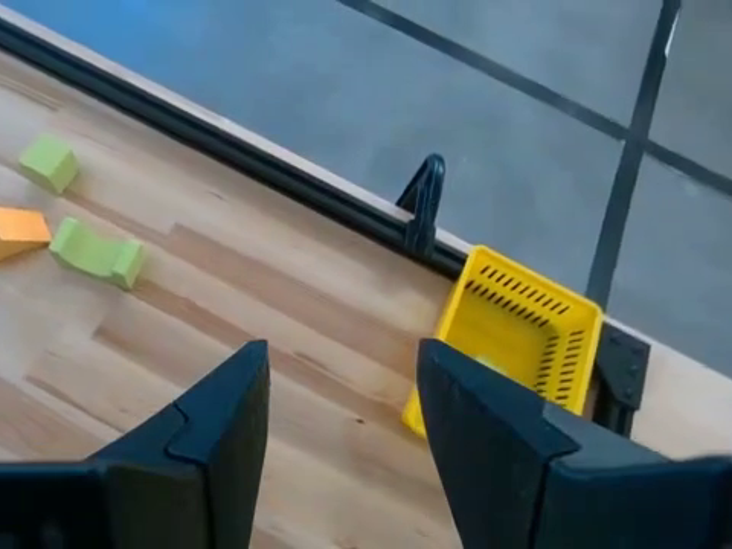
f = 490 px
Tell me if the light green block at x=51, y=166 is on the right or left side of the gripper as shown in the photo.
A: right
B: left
B

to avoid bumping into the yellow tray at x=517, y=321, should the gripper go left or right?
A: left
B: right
A

